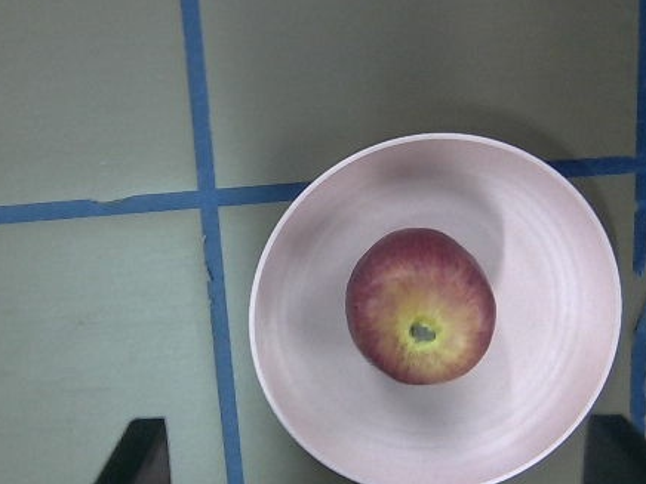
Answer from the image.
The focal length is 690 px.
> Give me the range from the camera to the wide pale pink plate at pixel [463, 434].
40.2 cm
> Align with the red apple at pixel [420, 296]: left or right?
Right
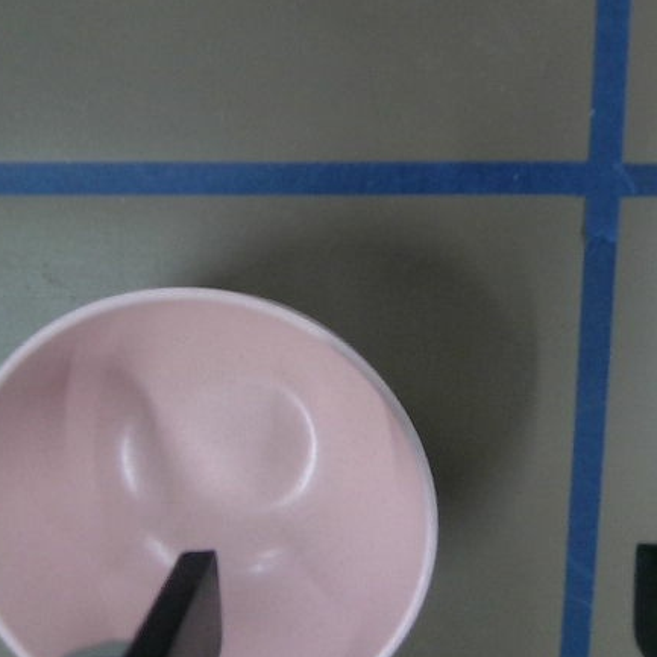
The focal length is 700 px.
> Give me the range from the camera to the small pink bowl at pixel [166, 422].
22.7 cm
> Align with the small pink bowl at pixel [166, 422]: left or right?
Left
